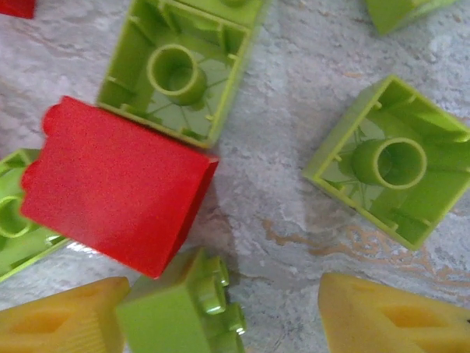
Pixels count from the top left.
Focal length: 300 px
[request] The red brick @ (116, 182) stays where it is. Does the lime brick @ (178, 319) need to move up or down in the image to get there?
[reply] up
[request] Determine whether the red brick @ (116, 182) must be displaced right or left in the image frame to align with the gripper.
[reply] right
[request] Is the end effector positioned to the left of the lime brick @ (178, 319)?
[reply] No.
